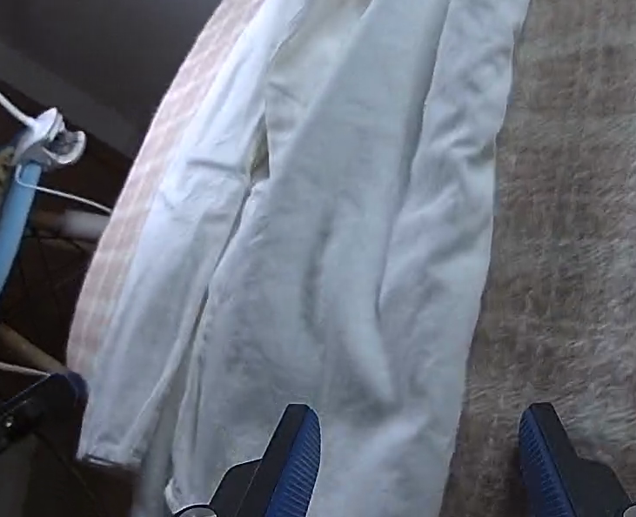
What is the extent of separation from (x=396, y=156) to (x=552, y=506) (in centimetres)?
10.6

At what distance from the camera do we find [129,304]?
9.00 inches

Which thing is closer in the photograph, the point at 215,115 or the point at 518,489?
the point at 518,489

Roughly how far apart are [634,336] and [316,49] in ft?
0.568

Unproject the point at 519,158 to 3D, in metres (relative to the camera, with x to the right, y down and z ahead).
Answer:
(0.053, -0.027, 0.135)

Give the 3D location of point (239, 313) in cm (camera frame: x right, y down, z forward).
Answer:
(-2.2, 1.5, 15.0)

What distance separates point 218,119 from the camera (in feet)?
0.819

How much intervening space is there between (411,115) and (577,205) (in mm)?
60

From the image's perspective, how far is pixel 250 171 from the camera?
0.218 meters

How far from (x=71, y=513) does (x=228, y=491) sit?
4.113ft

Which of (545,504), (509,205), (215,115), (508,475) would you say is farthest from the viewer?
(215,115)

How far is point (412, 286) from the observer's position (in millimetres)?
130

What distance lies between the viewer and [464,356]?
120 millimetres

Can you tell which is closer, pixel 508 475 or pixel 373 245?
pixel 508 475

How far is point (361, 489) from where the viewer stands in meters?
0.114

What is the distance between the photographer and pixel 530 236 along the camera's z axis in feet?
0.400

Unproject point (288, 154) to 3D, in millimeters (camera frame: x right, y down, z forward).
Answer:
(-10, -32, 166)

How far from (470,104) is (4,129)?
5.106 ft

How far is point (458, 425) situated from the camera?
0.115m

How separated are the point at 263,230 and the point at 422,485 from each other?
0.280 feet

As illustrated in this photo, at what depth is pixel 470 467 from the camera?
0.109 m

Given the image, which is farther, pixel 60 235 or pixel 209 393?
pixel 60 235

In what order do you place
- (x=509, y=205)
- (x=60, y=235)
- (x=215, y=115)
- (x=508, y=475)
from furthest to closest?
(x=60, y=235) > (x=215, y=115) > (x=509, y=205) > (x=508, y=475)
